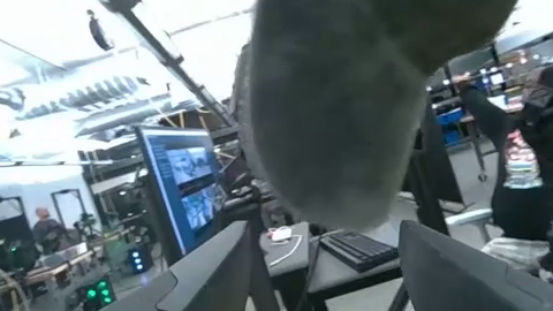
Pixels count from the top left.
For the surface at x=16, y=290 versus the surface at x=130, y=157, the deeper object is the surface at x=130, y=157.
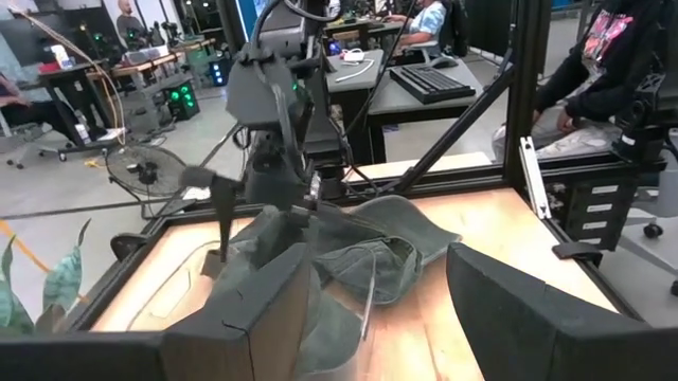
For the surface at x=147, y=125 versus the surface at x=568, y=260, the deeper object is the surface at x=147, y=125.
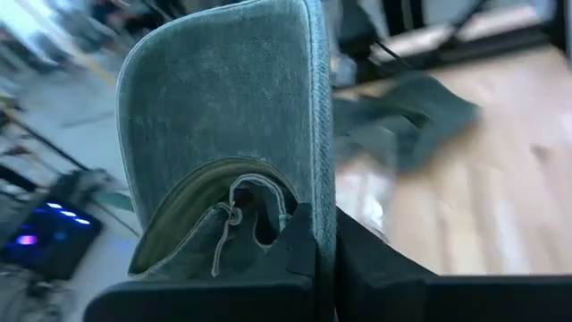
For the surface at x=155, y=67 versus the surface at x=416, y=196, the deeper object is the surface at x=416, y=196.
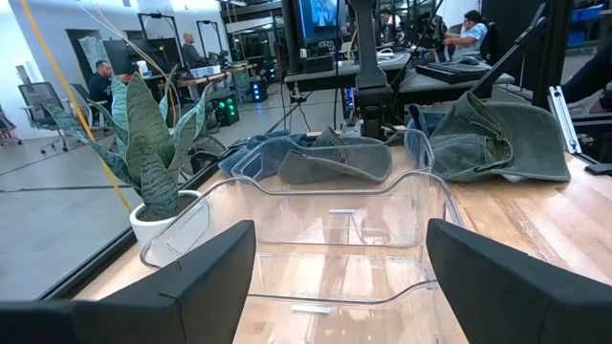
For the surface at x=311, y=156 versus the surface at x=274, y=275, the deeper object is the surface at x=311, y=156.
